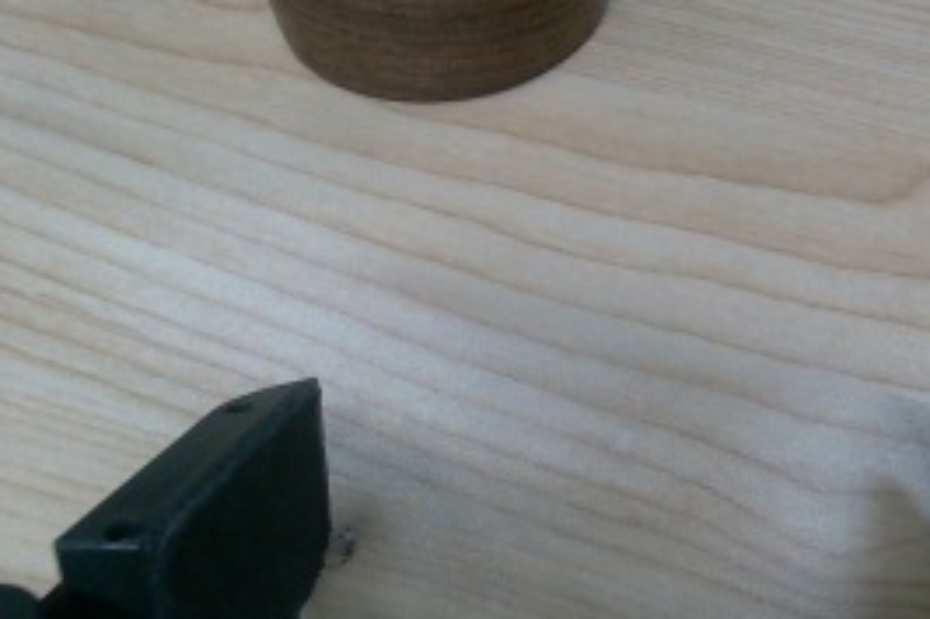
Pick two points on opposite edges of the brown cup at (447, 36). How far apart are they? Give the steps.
True size: about 5.6 cm
Edges: (284, 36), (589, 36)
Apparent size = 589 - 284 = 305 px
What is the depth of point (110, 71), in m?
0.144
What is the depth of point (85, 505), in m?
0.105
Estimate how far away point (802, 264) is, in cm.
12.2
